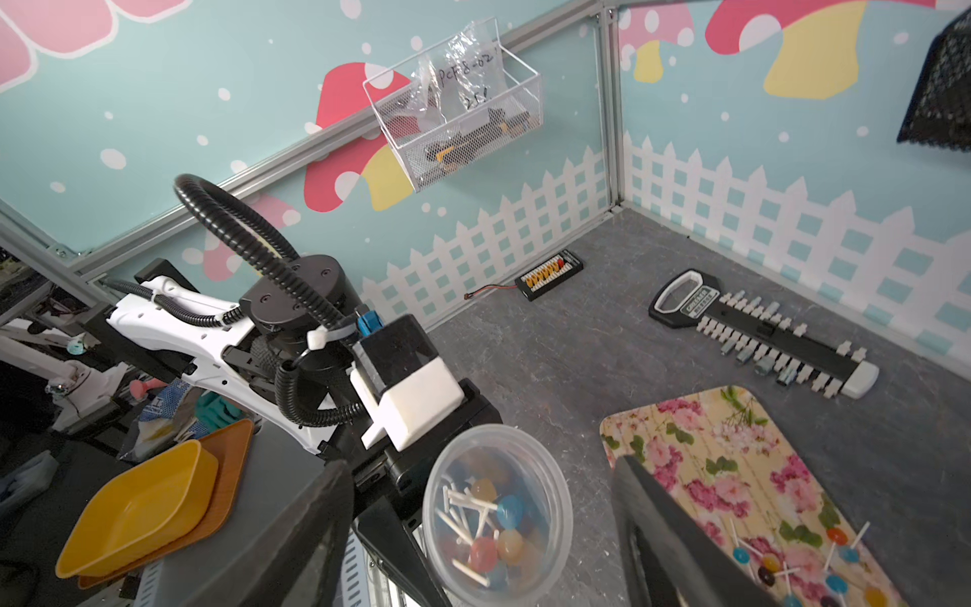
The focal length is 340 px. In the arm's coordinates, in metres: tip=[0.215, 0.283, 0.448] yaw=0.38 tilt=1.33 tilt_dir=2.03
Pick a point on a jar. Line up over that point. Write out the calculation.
Jar: at (496, 513)
Spot straight below the gripper: (520, 544)
Offset right in the picture ~ -0.007 m
Offset up in the picture ~ 0.008 m
Picture right, in the arm's axes = (cos(yaw), sin(yaw)) = (cos(0.38), sin(0.38)) = (0.929, 0.371)
Picture up, in the arm's axes = (-sin(yaw), cos(yaw)) = (-0.371, 0.929)
Move = offset right * picture right + offset up * picture up = -0.007 * (0.929, 0.371) + 0.008 * (-0.371, 0.929) = (-0.009, 0.005) m
Goal = tip + move = (0.215, 0.283) + (-0.009, 0.005) = (0.206, 0.288) m
Distance to move = sqrt((-0.009)**2 + 0.005**2) = 0.010 m
Lined up before moving (within 0.02 m)? 0.010 < 0.02, so yes
